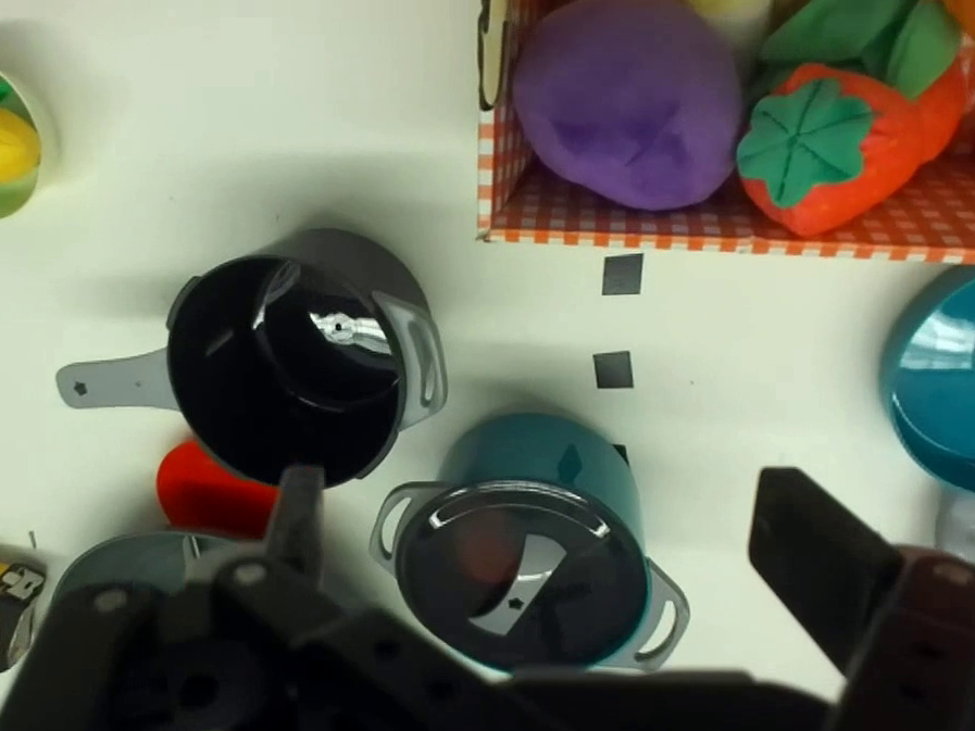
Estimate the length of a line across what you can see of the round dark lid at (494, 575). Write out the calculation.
Actual span ~ 11.3 cm
Edges: (396, 575), (647, 575)
Span in pixels = 647 - 396 = 251 px
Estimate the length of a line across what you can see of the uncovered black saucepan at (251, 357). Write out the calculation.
Actual span ~ 11.2 cm
Edges: (196, 277), (338, 482)
Span in pixels = sqrt((338 - 196)**2 + (482 - 277)**2) = 249 px
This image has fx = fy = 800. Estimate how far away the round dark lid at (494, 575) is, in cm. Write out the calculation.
Distance = focal length * actual span / span in pixels = 800 * 11.3 / 251 = 36.0 cm
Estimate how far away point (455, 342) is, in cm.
41.8
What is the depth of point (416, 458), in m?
0.450
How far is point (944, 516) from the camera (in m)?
0.376
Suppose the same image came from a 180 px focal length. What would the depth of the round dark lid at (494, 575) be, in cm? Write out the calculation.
Distance = focal length * actual span / span in pixels = 180 * 11.3 / 251 = 8.1 cm
